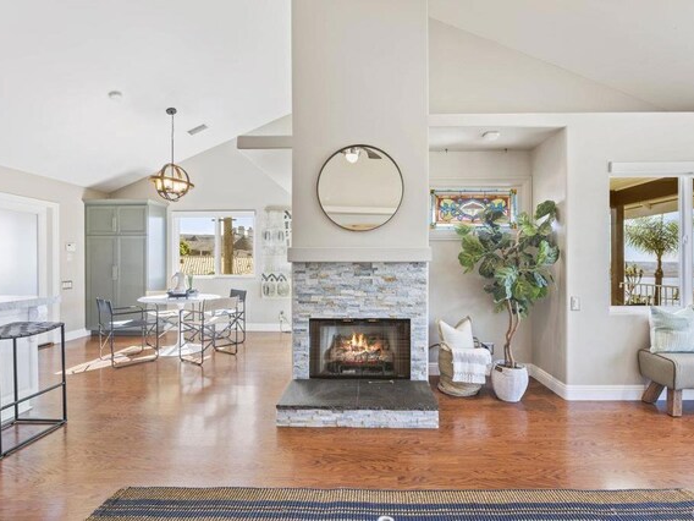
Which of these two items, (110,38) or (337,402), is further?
(110,38)

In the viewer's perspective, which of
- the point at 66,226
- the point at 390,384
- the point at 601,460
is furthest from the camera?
the point at 66,226

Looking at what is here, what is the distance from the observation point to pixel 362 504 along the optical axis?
2.07 m

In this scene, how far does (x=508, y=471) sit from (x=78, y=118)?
5819mm

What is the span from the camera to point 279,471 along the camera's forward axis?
2.41 m

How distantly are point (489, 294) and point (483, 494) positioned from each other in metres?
2.43

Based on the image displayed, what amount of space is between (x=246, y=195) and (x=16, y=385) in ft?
14.4

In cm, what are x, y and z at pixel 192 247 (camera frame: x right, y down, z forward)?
(-281, -23, 705)

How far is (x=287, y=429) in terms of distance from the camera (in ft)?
9.62

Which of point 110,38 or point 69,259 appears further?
point 69,259

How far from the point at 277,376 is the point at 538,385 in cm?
280

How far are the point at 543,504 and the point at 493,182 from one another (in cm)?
320

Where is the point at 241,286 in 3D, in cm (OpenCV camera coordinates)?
(-190, 48, 695)

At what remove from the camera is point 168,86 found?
186 inches

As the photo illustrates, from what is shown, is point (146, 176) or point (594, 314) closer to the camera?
point (594, 314)

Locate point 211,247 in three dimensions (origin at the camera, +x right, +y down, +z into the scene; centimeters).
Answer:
(-245, -23, 702)

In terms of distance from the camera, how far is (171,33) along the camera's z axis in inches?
159

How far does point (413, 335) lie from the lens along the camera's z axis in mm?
3444

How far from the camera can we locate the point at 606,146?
3.49m

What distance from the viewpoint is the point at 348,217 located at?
11.3ft

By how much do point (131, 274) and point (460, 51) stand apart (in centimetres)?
591

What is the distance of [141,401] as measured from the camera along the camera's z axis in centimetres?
358

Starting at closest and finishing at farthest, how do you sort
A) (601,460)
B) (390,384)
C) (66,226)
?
1. (601,460)
2. (390,384)
3. (66,226)
